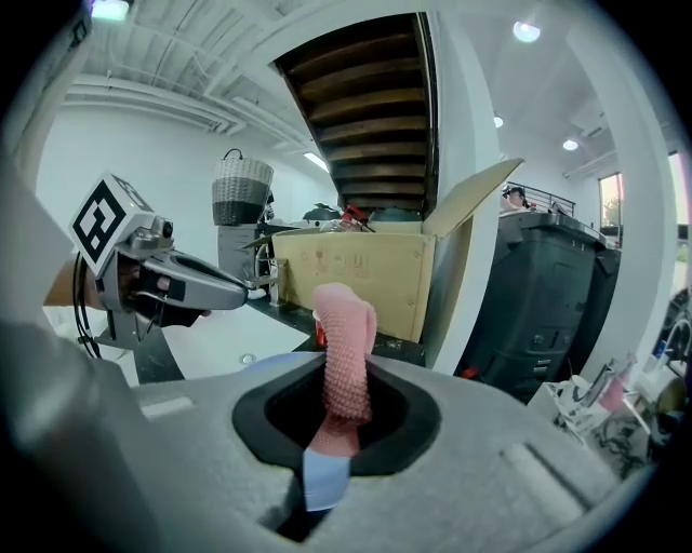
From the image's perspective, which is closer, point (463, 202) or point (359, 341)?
point (359, 341)

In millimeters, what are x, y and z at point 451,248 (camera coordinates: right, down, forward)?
(546, -121, 752)

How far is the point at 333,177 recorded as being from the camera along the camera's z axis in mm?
2099

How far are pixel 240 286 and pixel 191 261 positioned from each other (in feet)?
0.25

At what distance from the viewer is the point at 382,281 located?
0.41 metres

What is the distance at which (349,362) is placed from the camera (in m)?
0.08

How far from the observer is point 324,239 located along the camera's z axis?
0.45m

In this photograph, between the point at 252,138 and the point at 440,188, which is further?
the point at 252,138

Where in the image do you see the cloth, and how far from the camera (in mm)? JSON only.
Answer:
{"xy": [343, 356], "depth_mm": 81}

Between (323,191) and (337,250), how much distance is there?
4.06 metres

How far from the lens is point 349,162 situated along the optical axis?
1.87 metres

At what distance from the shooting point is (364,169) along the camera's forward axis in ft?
6.24

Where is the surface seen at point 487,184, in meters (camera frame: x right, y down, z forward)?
(0.314, -0.196, 0.268)

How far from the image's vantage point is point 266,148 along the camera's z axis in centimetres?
229.0

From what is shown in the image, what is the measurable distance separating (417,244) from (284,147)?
3279mm

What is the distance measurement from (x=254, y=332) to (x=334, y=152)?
7.118 feet

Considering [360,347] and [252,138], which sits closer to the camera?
[360,347]

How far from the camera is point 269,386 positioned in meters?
0.06
